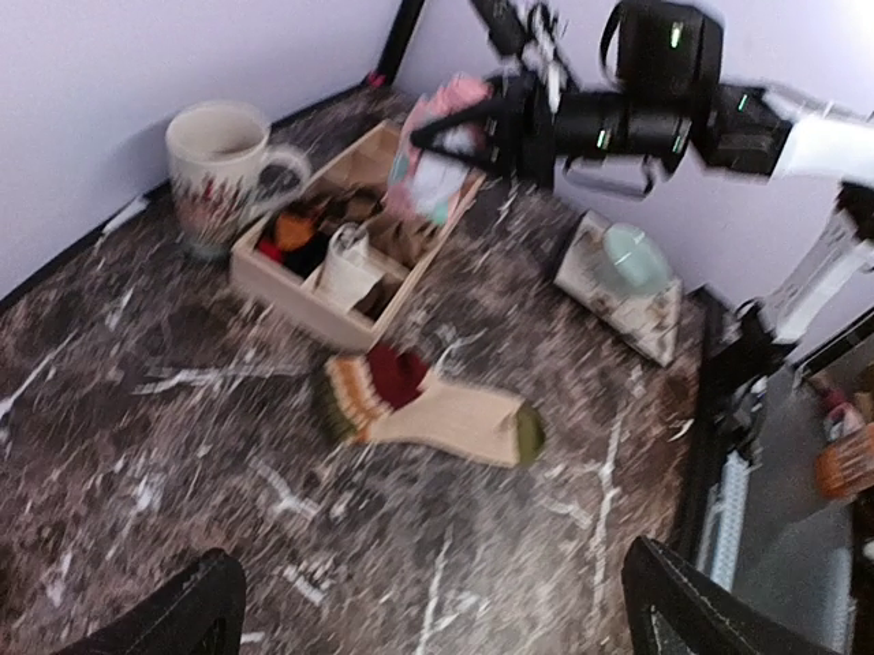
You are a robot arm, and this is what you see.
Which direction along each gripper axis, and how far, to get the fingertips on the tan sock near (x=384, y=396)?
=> left by 4.1 centimetres, down by 13.8 centimetres, forward by 29.5 centimetres
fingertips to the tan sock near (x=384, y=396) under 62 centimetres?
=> yep
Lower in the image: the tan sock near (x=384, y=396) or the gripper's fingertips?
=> the gripper's fingertips
